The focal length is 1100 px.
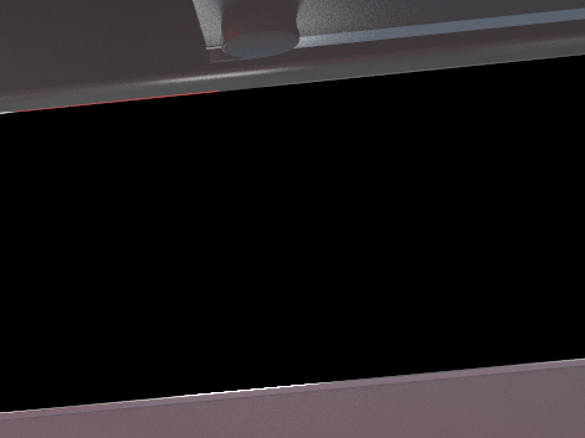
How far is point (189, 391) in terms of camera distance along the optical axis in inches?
90.1

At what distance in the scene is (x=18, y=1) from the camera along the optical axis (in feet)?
2.08

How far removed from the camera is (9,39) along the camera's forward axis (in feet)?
2.27

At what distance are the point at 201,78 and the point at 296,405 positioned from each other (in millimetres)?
766

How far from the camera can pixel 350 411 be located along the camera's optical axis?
1488 millimetres

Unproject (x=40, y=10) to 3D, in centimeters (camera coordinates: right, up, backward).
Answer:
(-15, 12, -65)

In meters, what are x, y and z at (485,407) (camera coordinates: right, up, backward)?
(0.26, -0.25, -1.49)

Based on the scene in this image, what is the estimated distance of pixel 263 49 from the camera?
0.76m

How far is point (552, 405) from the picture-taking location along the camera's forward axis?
1.48 m

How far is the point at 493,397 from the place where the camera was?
149 centimetres

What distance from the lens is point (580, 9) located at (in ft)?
2.45

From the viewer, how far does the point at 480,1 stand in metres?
0.71

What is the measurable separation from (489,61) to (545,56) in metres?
0.04

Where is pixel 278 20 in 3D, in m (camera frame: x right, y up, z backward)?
(-0.01, 0.13, -0.71)
